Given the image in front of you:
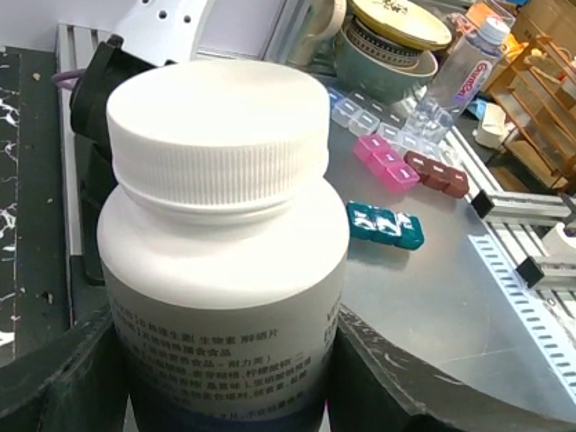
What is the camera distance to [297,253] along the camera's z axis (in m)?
0.094

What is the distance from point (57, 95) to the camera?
59.4 cm

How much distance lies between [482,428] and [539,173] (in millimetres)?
2718

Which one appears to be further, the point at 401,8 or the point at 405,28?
the point at 401,8

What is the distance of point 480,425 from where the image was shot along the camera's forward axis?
0.069m

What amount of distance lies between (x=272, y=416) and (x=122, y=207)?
0.172ft

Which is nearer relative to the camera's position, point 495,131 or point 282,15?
point 282,15

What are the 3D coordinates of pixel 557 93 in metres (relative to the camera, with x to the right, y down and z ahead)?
(1.209, -0.551, 2.585)

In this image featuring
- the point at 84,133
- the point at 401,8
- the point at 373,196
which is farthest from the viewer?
the point at 401,8

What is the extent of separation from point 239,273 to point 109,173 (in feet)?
1.232

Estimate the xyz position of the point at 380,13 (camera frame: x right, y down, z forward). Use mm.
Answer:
(123, -273, 756)

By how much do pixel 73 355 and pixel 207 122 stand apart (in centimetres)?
5.0

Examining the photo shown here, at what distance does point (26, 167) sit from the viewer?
496mm

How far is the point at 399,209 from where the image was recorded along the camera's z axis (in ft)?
2.169

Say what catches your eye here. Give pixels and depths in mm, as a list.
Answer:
- bottle [223,253]: 90 mm

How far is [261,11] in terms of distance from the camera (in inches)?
29.41

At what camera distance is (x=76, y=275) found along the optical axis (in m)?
0.421

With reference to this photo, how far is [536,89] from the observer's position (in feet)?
8.800
